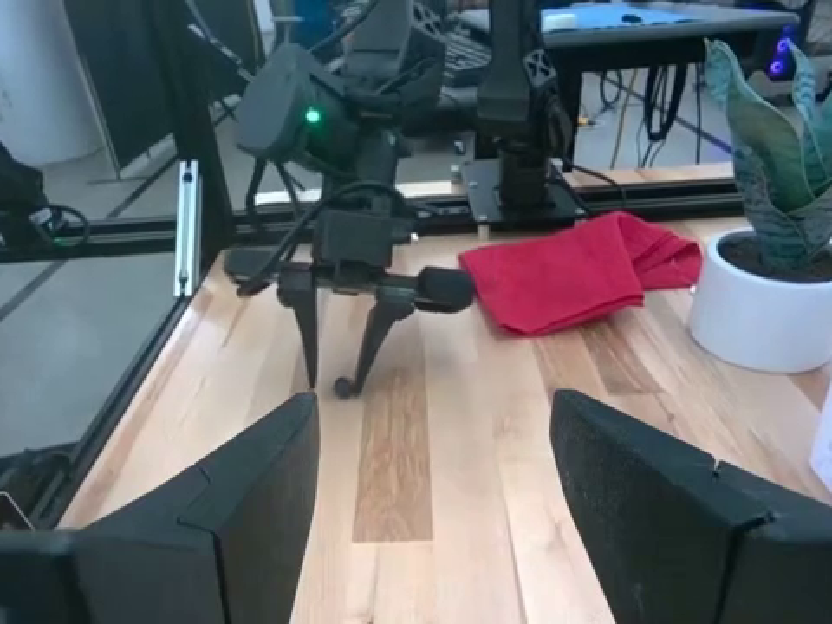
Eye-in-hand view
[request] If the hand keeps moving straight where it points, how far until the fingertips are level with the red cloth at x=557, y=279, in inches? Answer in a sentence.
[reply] The fingertips would draw level with the red cloth at x=557, y=279 after a forward move of 15.4 in.
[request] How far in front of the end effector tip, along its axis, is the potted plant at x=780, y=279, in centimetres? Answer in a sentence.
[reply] The approach depth from the fingertips to the potted plant at x=780, y=279 is about 28.6 cm.
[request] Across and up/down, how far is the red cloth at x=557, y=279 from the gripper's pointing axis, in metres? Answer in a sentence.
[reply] To center the red cloth at x=557, y=279 on the tool axis, the gripper moves 0.146 m to the right and 0.093 m down.
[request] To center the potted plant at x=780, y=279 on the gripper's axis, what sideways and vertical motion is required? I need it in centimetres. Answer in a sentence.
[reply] The sideways and vertical offset from the gripper's axis to the potted plant at x=780, y=279 is 27.2 cm to the right and 6.0 cm down.
